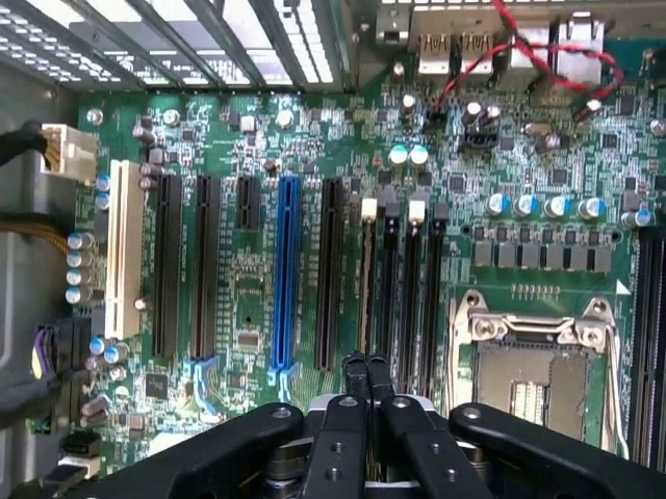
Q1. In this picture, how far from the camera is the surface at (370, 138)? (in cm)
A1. 19.5 cm

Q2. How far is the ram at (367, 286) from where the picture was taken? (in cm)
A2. 19.2 cm

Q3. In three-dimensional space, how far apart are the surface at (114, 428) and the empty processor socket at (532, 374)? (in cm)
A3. 21.0 cm

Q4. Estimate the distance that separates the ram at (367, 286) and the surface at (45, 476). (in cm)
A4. 19.3 cm

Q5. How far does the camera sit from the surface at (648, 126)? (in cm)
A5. 18.2 cm

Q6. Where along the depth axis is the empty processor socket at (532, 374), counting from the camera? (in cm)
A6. 18.6 cm

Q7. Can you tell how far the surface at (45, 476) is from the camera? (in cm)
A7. 20.9 cm

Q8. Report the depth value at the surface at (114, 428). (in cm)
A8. 21.2 cm

